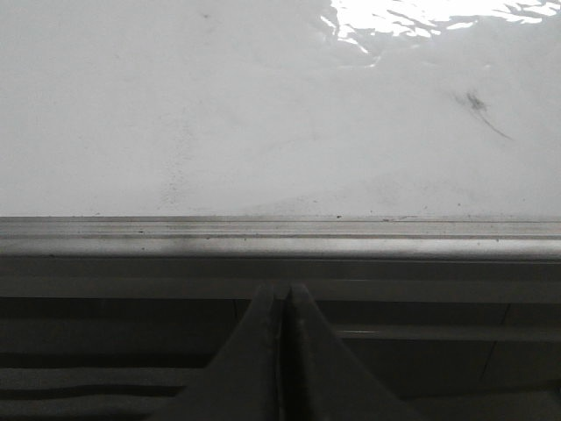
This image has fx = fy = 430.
Between the point at 203,398 and the point at 314,258, the object deeper in the scene is the point at 314,258.
The rail @ 280,238 appears at a camera distance of 20.6 cm.
Seen from the camera, the point at 80,196 lies at a depth of 21.3 cm.
Looking through the camera, the point at 69,162 is about 21.5 cm away.
